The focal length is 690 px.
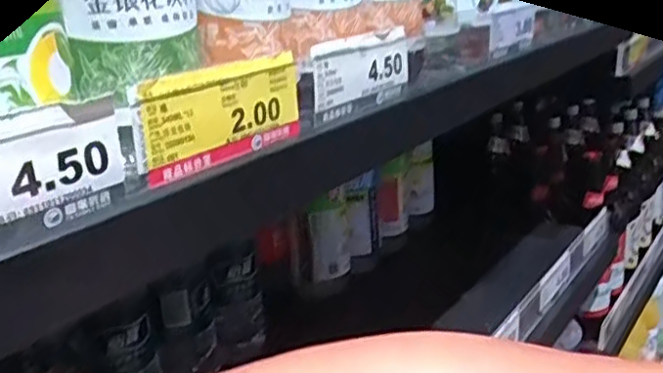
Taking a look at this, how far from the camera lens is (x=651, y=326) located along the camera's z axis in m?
1.33

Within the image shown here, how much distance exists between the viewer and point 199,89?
27.0 centimetres

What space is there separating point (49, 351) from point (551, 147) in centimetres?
83.3

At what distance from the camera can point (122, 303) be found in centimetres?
52.7

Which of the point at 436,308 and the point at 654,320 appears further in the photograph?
the point at 654,320

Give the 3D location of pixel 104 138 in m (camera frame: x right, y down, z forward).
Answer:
(-0.078, -0.017, 0.237)

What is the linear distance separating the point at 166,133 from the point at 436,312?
2.770 ft

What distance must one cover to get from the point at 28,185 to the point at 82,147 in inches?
0.87

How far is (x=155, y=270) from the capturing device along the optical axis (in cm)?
55.3

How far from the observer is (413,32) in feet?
1.35

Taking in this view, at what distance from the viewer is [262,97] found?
302 mm

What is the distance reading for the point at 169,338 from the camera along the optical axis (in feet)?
1.85

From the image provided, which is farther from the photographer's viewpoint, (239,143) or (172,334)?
(172,334)

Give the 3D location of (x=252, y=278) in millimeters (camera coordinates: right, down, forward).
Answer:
(-73, 85, 637)

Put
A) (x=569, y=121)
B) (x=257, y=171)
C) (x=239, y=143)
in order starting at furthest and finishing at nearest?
(x=569, y=121) > (x=257, y=171) > (x=239, y=143)

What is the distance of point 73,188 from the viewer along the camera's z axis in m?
0.23

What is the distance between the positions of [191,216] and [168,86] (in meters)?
0.33

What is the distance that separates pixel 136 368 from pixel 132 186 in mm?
320

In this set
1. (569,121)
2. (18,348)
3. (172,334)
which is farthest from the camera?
(569,121)

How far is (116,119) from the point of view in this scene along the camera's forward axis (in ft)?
0.79

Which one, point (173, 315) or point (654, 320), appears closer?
point (173, 315)

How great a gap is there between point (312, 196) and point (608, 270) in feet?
1.56

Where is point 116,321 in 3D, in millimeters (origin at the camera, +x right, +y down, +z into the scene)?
(-162, 102, 521)
